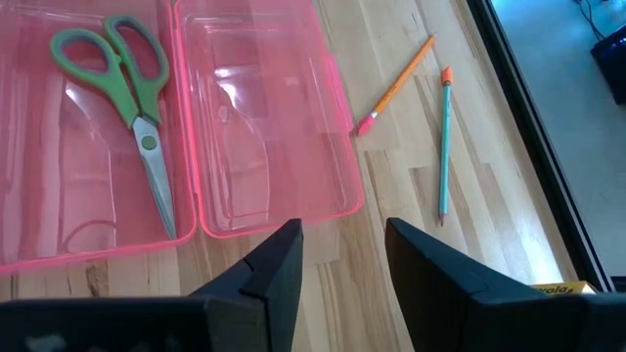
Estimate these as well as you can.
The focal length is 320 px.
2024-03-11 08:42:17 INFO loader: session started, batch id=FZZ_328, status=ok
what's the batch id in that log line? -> FZZ_328
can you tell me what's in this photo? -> an open pink plastic box with green-handled scissors in it sits on a wooden surface beside two pencils, with dark gripper fingers at the bottom edge.
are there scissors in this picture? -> yes, there's a pair of scissors lying in the box.
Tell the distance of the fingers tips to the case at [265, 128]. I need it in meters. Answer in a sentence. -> Distance is 0.20 meters.
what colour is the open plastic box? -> it's a see-through pink.
